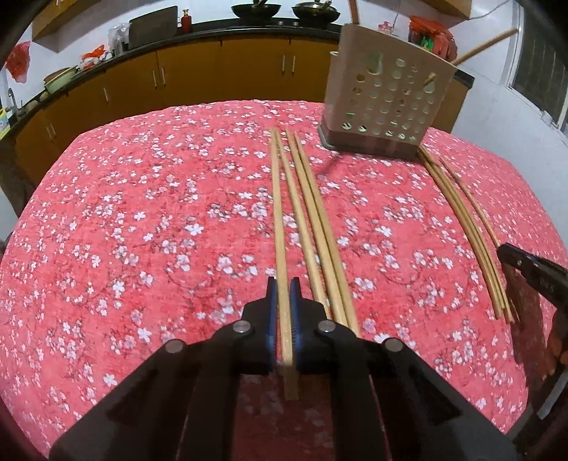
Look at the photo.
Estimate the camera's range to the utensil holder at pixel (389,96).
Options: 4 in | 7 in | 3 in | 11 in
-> 7 in
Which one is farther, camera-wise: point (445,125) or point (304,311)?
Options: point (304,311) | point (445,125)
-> point (445,125)
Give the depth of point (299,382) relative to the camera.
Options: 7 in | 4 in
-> 4 in
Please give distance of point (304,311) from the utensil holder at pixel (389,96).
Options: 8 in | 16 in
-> 8 in
